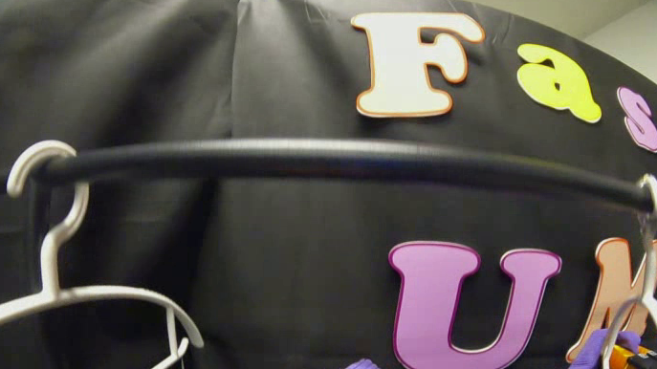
**Can you tell me whether the spot at x=200, y=54 or the rail @ x=325, y=160 is closer to the camera?**
The rail @ x=325, y=160

**I'm trying to figure out if the spot at x=204, y=321 or the spot at x=408, y=164 is closer to the camera. Which?**
The spot at x=408, y=164

**Of the spot at x=163, y=184 and the spot at x=342, y=292, which one is farther from the camera?**
The spot at x=342, y=292

**How far off is the spot at x=317, y=65 from whoever took this picture?**
Around 22.0 in

**Estimate the camera's range to the spot at x=300, y=196.**
Around 18.8 in

**I'd like to know the distance between the rail @ x=325, y=160 and the spot at x=408, y=164.**
Around 1.2 in

